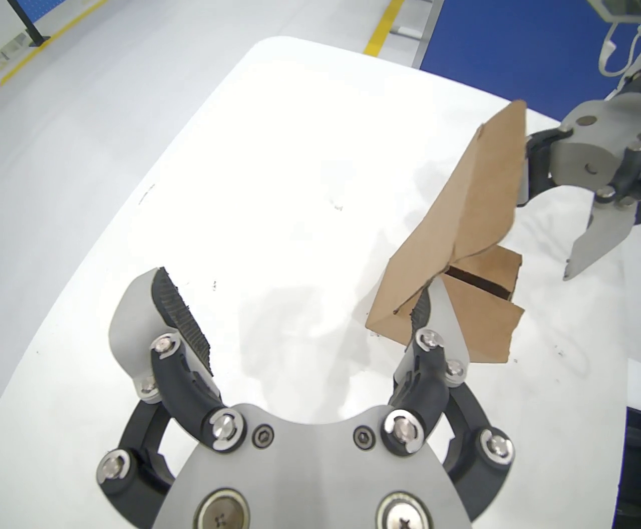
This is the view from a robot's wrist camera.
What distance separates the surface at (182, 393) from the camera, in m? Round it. 0.06
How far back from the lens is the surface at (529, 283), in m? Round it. 0.25
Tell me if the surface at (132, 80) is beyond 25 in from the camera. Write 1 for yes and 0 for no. 1
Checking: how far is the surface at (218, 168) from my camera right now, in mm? 292
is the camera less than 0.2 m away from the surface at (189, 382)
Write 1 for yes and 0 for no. 1
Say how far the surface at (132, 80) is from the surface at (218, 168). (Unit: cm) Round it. 177
